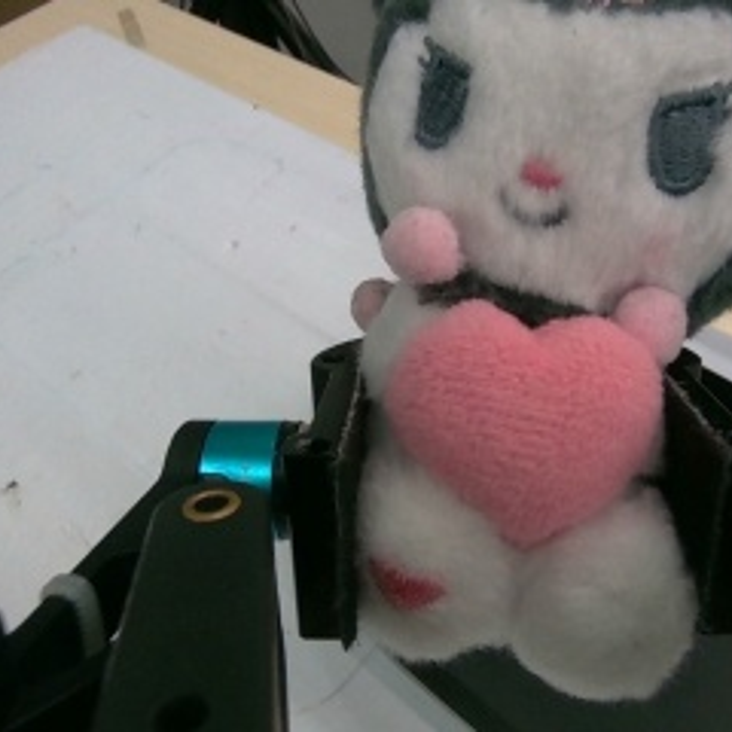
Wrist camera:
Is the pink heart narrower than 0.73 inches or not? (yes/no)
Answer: no
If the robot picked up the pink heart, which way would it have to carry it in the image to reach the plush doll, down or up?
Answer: up
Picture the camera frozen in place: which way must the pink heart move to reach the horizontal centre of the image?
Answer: left
